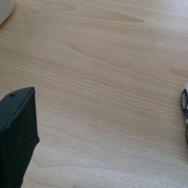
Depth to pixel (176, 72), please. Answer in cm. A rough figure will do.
Approx. 21 centimetres.
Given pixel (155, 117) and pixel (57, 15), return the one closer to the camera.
Pixel (155, 117).
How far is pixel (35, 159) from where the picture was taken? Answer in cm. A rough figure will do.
Approx. 17 centimetres.
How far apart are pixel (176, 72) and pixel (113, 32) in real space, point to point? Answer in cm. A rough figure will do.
Approx. 7 centimetres.
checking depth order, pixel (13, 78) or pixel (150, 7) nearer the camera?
Pixel (13, 78).
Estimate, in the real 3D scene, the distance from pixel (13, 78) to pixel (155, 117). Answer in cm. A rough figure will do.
Approx. 12 centimetres.
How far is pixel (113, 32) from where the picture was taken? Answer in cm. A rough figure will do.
Approx. 24 centimetres.
